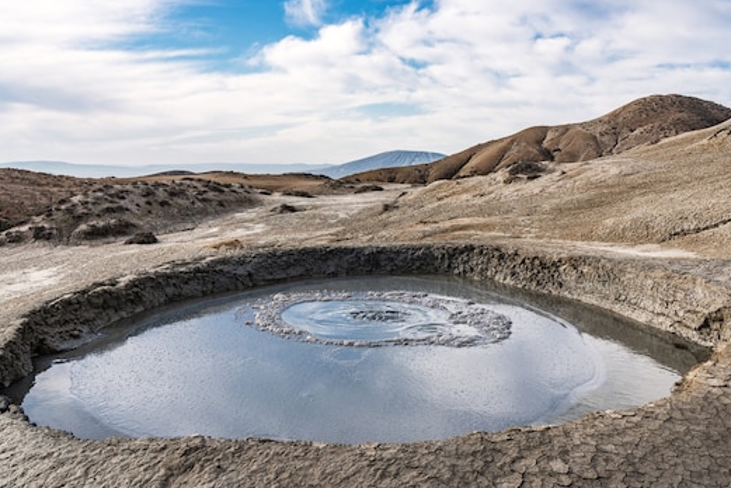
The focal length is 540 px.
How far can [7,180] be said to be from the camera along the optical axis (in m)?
43.1

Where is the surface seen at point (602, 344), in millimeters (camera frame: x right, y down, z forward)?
(4836, 2049, 10998)

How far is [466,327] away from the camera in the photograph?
39.4 feet

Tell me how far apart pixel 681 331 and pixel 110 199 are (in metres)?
29.4

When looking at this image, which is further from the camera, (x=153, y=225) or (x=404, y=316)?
(x=153, y=225)

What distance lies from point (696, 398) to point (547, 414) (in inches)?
81.8

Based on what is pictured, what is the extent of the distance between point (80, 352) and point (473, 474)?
9.20 meters

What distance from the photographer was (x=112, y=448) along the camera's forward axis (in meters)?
5.79

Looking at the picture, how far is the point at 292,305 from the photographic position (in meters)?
14.3

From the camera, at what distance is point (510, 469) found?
5.03 m

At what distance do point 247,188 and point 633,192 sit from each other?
3069 centimetres

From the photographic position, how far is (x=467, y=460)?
5.19 meters

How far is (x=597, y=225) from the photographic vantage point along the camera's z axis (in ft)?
62.1

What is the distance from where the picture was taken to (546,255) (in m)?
15.6

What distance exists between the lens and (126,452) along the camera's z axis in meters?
5.69

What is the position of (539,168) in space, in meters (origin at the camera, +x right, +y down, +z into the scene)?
(9.62, -4.14, 30.03)

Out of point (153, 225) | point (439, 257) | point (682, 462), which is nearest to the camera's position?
point (682, 462)

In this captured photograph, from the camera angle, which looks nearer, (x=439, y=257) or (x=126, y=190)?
(x=439, y=257)

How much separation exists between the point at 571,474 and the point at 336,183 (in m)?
55.0

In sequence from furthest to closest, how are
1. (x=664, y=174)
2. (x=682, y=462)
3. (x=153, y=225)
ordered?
(x=153, y=225)
(x=664, y=174)
(x=682, y=462)

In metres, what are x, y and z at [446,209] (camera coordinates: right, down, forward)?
(4.00, -1.68, 26.66)

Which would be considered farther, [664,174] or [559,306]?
[664,174]

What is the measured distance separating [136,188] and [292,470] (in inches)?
1273
